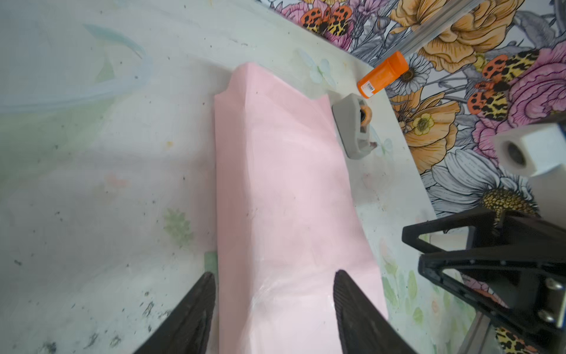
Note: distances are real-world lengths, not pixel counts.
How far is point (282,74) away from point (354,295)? Estimated: 0.366 m.
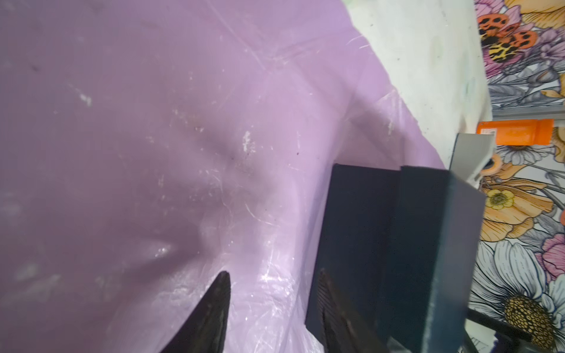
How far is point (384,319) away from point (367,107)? Estimated: 0.154 m.
